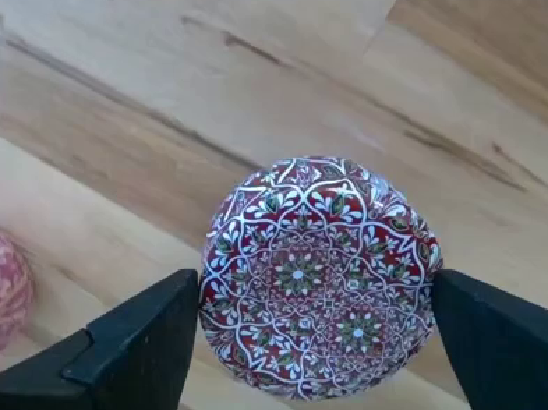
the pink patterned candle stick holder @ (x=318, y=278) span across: 54 mm.
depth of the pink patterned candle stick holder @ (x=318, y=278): 104 mm.
